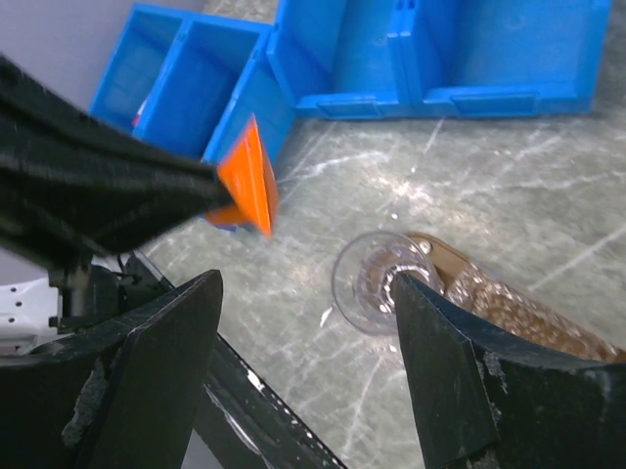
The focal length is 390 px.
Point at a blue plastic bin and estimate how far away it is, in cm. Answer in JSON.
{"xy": [350, 59], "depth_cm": 49.2}
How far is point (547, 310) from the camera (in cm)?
25.0
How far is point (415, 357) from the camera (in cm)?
11.2
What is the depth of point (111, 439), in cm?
7.3
